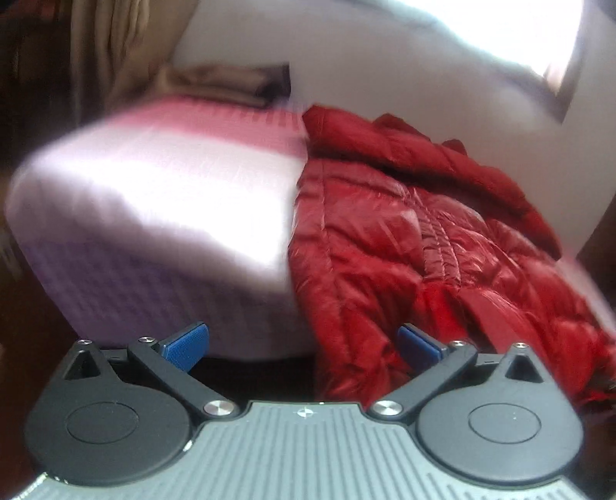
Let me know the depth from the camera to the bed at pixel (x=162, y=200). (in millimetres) 219
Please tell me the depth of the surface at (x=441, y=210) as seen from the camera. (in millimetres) 307
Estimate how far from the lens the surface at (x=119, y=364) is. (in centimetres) 7.9
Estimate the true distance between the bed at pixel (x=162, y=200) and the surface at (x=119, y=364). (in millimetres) 173
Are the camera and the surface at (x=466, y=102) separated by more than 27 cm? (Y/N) Y
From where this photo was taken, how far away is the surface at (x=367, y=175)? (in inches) 11.9
